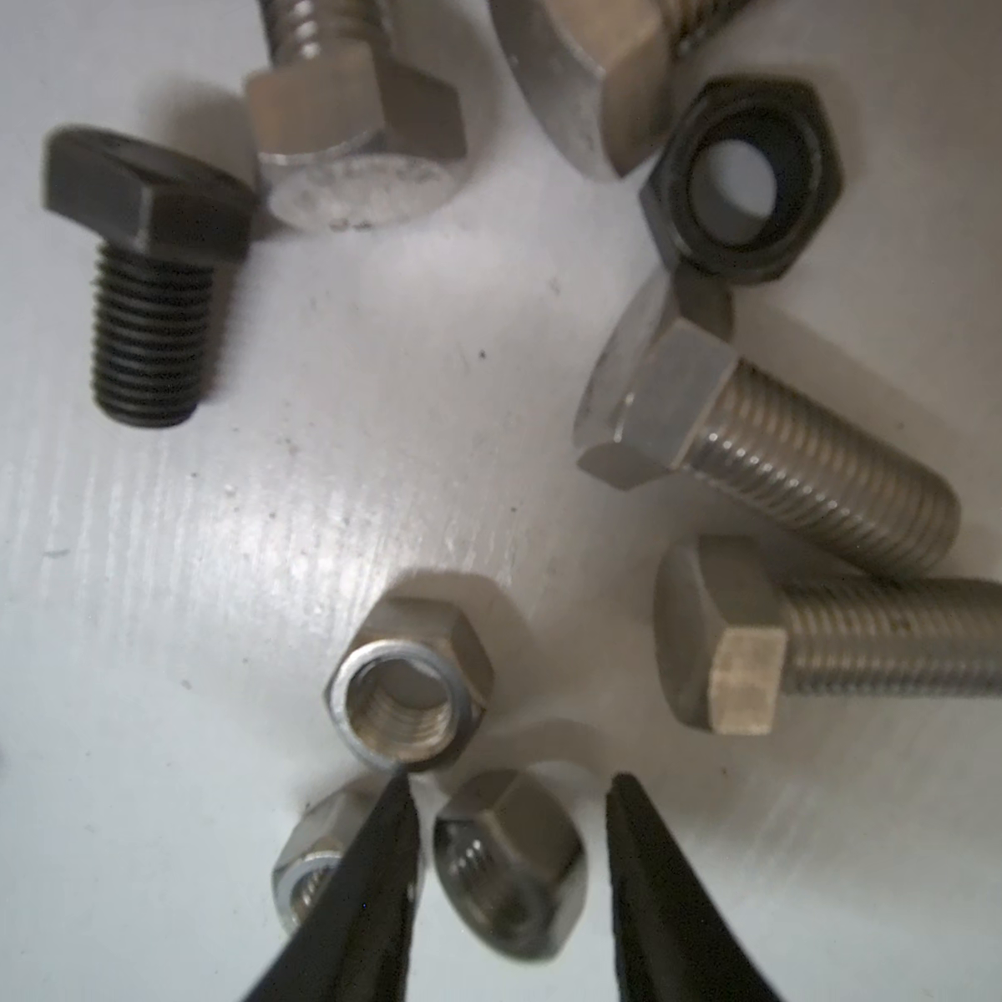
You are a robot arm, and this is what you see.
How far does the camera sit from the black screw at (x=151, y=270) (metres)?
0.073 metres
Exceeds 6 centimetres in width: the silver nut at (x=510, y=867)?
No
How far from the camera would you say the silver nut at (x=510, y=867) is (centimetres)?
9.1 centimetres
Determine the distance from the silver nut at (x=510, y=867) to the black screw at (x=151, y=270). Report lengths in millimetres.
98 millimetres
